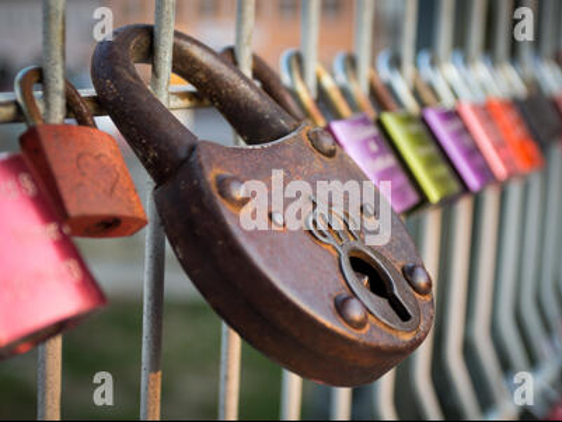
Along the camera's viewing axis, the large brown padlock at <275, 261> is 37 centimetres out.
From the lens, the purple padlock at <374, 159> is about 51 centimetres away.
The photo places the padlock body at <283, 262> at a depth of 37 centimetres.
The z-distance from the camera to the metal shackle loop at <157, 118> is 38 centimetres.
